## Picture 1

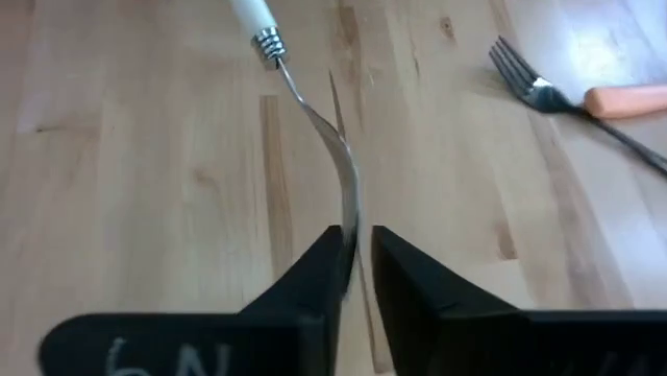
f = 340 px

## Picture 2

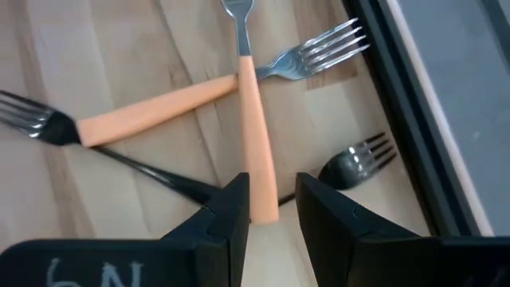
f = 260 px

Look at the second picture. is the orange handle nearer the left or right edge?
Left
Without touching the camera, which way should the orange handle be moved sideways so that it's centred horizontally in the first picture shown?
Left
